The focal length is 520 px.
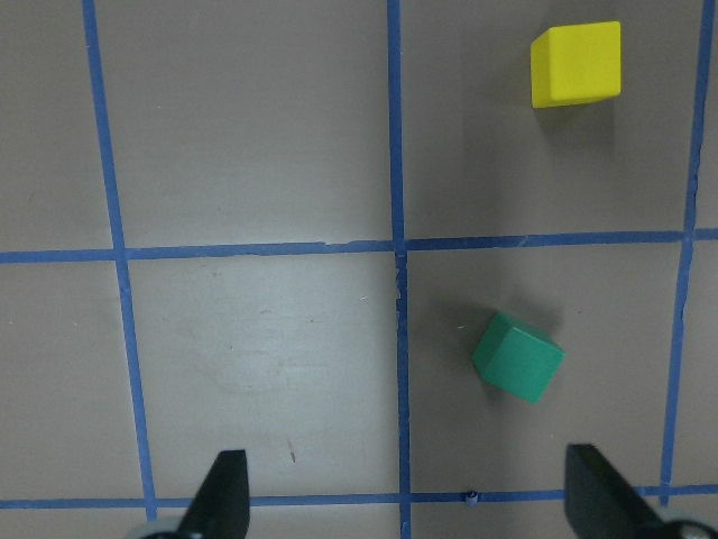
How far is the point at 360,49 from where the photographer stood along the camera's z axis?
0.41 m

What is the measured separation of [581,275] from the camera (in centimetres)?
44.4

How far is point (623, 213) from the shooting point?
0.43 meters

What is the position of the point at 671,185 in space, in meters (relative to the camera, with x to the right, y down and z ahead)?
(0.255, -0.071, 0.428)

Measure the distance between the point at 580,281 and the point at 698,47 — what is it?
8.03 inches

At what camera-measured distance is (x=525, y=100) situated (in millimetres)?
417

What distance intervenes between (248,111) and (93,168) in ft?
0.46

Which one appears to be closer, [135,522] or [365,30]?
[365,30]

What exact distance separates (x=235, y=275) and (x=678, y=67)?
39.8 cm

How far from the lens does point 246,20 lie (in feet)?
1.34

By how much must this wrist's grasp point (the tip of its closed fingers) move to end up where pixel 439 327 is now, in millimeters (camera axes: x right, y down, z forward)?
(55, -9, 294)

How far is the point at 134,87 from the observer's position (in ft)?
1.37

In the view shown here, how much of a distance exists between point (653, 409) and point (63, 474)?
1.796ft

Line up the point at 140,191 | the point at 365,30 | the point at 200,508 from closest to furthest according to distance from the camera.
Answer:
the point at 200,508
the point at 365,30
the point at 140,191

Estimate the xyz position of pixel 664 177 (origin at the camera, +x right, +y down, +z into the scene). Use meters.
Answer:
(0.249, -0.077, 0.427)

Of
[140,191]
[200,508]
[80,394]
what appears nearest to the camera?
[200,508]

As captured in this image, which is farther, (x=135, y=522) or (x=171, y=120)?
(x=135, y=522)

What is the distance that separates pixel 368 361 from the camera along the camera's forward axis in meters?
0.46

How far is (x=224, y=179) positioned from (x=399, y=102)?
0.16 metres

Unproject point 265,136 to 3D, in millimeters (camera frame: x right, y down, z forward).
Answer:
(-79, -110, 425)

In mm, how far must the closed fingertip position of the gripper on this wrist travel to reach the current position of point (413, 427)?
326

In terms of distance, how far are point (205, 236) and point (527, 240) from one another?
272 mm

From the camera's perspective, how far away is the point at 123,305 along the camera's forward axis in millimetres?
454

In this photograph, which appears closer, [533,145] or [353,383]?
[533,145]

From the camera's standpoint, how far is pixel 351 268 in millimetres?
445

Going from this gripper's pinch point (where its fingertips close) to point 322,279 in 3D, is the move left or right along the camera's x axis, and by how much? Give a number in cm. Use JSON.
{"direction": "left", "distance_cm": 4.6}

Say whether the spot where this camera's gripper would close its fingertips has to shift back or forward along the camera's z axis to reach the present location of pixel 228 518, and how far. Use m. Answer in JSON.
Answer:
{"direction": "back", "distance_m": 0.035}
